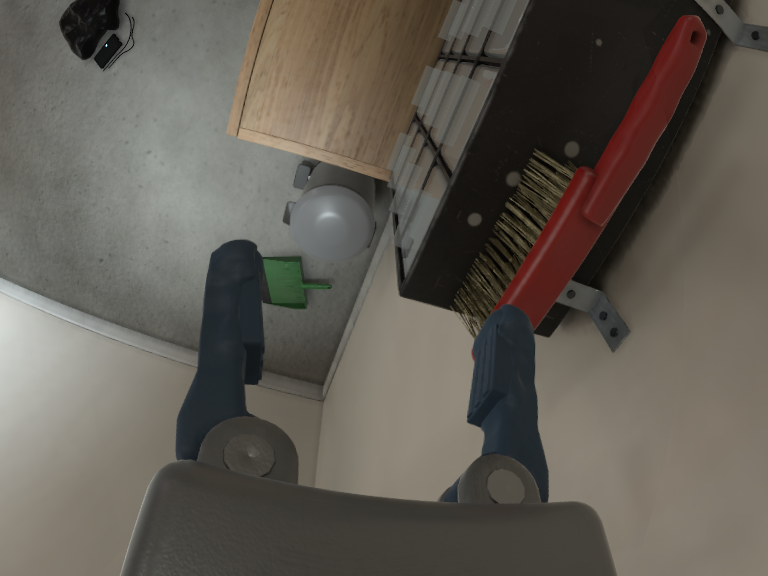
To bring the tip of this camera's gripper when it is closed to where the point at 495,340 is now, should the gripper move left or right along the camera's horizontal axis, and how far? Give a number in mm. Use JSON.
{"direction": "right", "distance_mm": 36}

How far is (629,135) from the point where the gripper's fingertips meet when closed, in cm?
17.0

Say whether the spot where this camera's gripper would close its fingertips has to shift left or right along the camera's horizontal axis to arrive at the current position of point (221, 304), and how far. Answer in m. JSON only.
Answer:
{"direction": "left", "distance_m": 0.038}

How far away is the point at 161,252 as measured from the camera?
4.996ft

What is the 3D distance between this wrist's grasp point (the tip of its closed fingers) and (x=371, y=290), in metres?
1.35

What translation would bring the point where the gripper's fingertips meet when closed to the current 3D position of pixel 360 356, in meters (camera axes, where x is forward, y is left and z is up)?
(1.210, 0.081, -0.238)

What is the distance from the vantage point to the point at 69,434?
1.21m

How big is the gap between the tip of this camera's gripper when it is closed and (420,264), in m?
0.18

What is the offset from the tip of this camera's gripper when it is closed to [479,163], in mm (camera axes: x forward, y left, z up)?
(127, -69, 90)

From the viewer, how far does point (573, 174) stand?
213mm

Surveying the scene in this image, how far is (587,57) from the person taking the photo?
0.661 ft

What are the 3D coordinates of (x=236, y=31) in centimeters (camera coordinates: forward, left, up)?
(103.0, 50.3, 87.5)

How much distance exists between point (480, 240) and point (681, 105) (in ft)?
0.68

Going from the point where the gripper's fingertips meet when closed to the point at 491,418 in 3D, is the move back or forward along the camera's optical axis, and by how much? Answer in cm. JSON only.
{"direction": "back", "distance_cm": 2.8}

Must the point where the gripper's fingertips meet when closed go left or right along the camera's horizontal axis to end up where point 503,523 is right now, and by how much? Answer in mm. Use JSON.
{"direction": "right", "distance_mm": 20}

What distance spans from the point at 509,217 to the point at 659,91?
0.15 metres

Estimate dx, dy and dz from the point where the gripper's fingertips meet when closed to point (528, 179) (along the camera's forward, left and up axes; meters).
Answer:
(0.124, -0.104, 0.080)

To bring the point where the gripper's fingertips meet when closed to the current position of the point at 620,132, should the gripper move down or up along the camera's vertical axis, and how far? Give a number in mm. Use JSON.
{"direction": "up", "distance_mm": 92}

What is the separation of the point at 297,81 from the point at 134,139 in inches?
46.93

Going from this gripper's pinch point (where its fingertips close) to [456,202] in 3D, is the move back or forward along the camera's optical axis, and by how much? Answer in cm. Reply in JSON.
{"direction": "forward", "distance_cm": 14.4}
